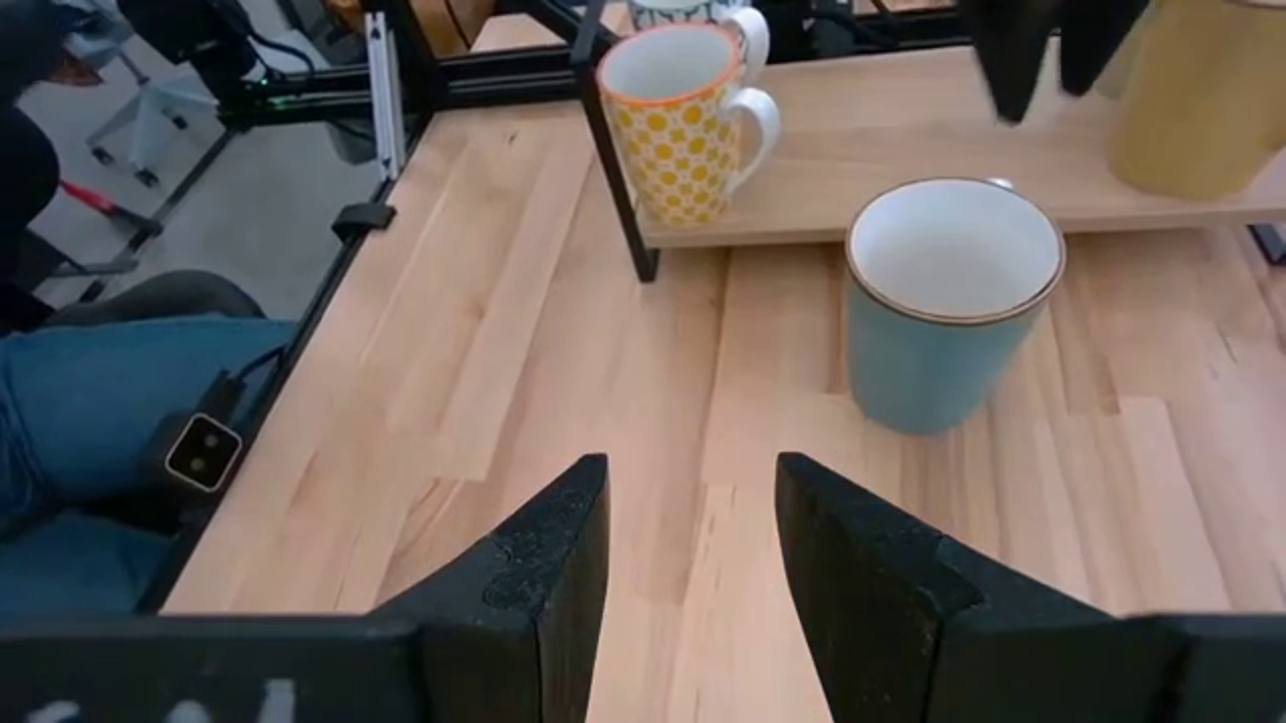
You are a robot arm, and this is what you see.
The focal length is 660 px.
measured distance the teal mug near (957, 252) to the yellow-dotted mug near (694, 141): 15.9cm
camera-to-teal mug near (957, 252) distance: 30.8cm
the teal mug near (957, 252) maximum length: 13.2cm
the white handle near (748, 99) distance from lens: 36.7cm
